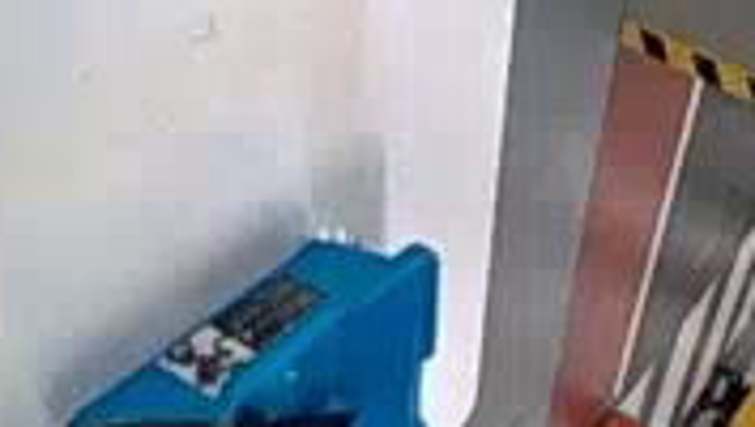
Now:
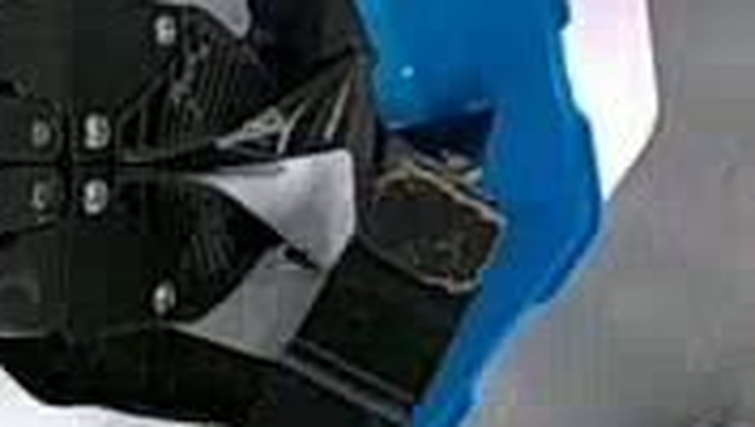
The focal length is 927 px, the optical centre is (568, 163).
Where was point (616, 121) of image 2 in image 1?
[444, 414]
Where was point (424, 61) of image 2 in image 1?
[308, 368]
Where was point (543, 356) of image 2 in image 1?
out of view
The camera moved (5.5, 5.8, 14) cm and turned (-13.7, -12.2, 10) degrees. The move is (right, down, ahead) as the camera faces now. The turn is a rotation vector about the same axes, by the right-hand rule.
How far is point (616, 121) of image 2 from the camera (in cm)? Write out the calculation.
In image 1: (444, 414)
Lens distortion: small
Without the rotation = (444, 414) rotated by (13.7, 12.2, -10) degrees = (668, 186)
Disparity in y = 186 - 121 = 65 px
Pixels from centre = 186 - 163 = 23 px
Depth = (focal length · move down - pixels from centre · move ahead) / disparity = (927 · 5.8 - 23 · 14) / 65 = (5376.6 - 322) / 65 = 5054.6 / 65 = 77.8 cm
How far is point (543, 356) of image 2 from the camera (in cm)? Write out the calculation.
In image 1: out of view, so can't triangulate
Depth ≈ 296.2 cm
